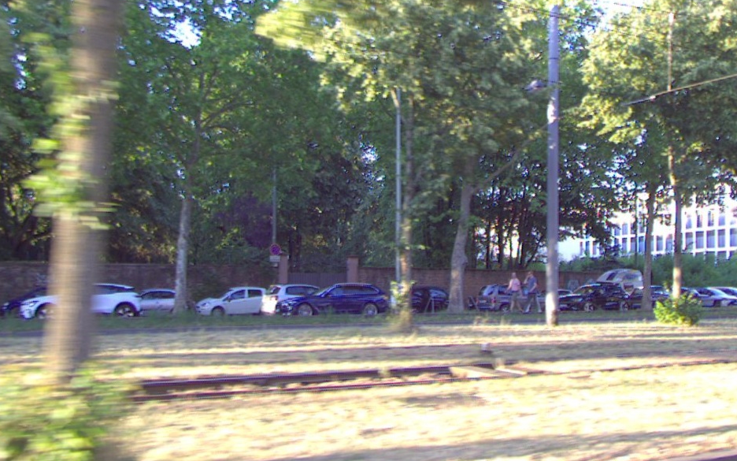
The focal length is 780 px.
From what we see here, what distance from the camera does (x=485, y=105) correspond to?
758 inches

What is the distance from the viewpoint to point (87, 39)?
192 inches

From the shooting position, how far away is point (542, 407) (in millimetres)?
7589

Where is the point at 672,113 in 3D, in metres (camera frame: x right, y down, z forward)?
(9.13, -3.37, 23.50)

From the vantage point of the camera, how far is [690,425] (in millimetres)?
6640

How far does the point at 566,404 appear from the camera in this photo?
7814 mm

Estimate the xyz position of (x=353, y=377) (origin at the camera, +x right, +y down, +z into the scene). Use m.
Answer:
(-0.19, 1.76, 9.59)

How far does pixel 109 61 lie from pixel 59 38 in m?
0.50

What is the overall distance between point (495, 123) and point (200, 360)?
11.4 meters

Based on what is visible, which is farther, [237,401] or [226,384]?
[226,384]

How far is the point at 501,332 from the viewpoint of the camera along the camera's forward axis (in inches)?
687

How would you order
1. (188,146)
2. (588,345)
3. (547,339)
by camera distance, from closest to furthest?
1. (588,345)
2. (547,339)
3. (188,146)

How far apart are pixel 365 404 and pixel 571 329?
12.1m

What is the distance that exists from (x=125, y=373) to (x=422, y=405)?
159 inches

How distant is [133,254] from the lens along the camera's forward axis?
46.3 metres

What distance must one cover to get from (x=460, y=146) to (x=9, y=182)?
1290 inches

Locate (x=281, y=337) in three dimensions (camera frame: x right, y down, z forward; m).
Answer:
(-1.78, 2.12, 15.81)

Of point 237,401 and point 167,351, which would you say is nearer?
point 237,401

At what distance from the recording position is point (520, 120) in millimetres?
20137

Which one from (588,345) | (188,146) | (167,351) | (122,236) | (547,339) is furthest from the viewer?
(122,236)

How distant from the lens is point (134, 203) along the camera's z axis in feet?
150

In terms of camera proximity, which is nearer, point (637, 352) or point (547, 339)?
point (637, 352)

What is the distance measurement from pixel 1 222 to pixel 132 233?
21.5ft
